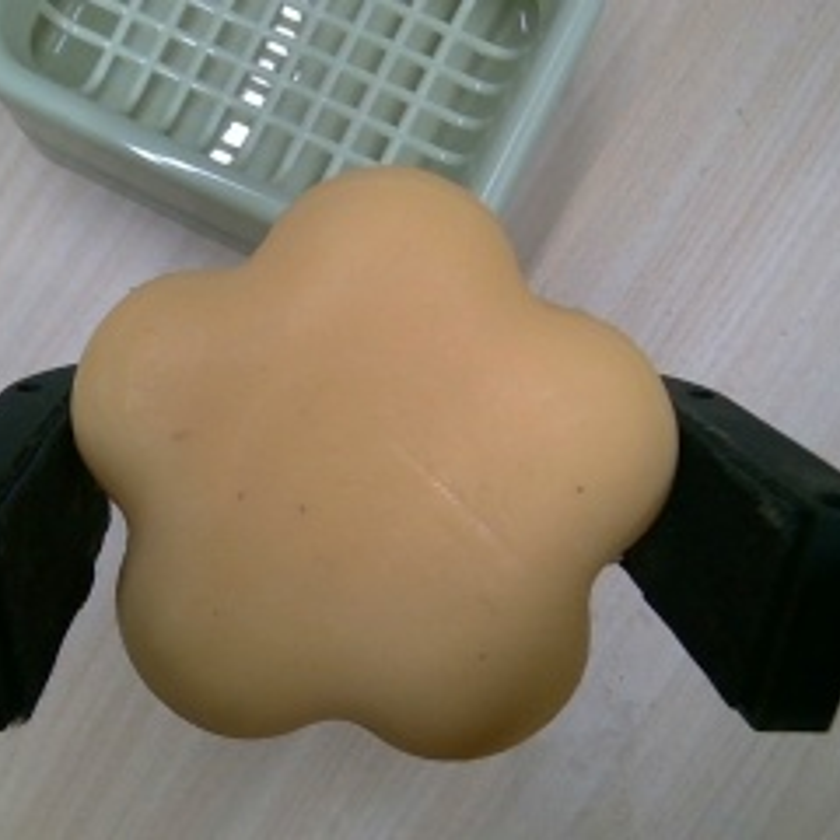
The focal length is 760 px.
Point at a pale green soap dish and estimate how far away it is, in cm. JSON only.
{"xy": [208, 99], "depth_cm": 18.5}
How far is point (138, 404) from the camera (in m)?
0.076
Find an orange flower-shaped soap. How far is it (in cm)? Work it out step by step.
Location: (376, 446)
Opposite edges: (145, 288), (574, 685)
Span in pixels = √((574 − 145)² + (685 − 288)²) = 585 px
True span ≈ 6.0 cm
Distance = focal length × true span ÷ span in pixels = 760 × 6.0 ÷ 585 = 7.8 cm
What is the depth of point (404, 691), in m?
0.074
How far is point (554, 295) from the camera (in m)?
0.180
